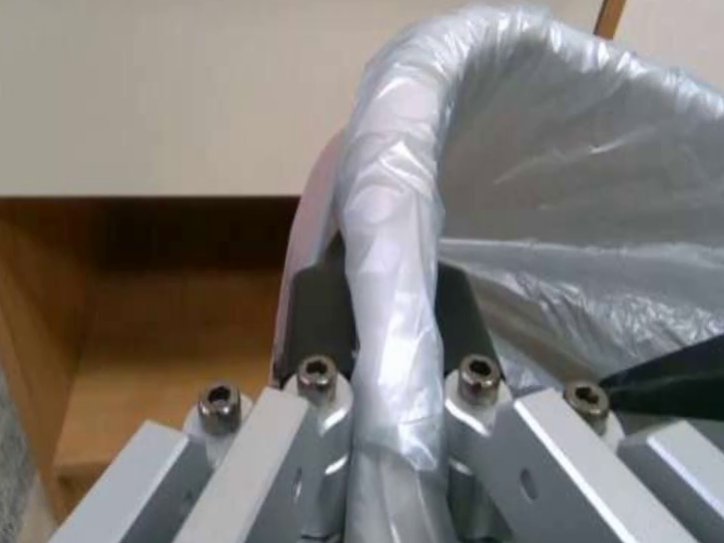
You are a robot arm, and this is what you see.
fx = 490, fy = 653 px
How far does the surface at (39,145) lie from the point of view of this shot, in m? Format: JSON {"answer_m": 0.254}
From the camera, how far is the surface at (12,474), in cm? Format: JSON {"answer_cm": 45.4}
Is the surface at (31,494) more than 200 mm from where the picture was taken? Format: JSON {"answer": true}
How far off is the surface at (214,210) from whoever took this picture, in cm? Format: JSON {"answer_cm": 62.5}
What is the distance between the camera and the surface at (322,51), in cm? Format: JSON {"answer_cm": 26.2}
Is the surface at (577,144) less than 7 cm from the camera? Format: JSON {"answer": false}
